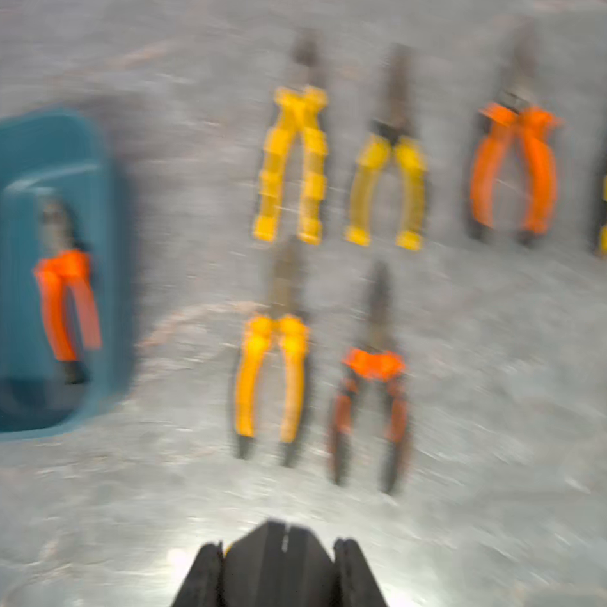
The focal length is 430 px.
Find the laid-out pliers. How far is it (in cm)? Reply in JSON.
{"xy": [299, 122], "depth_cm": 37.2}
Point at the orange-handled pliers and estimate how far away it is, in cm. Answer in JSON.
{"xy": [61, 271], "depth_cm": 38.9}
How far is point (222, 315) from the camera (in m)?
0.370
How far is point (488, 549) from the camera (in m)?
0.304
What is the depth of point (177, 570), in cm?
34.6
